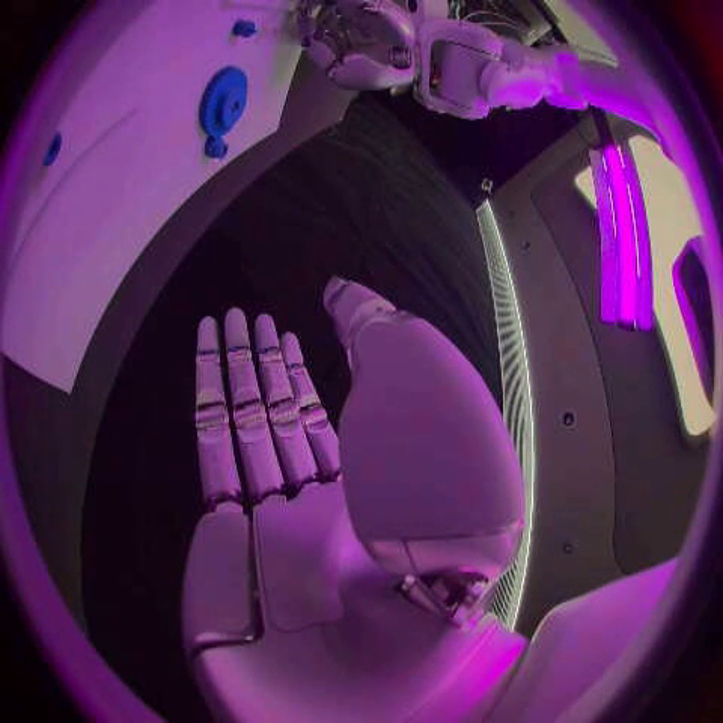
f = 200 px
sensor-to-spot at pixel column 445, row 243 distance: 131 centimeters
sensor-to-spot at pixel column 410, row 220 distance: 114 centimeters
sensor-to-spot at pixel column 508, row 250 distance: 156 centimeters
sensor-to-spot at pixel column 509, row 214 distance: 163 centimeters
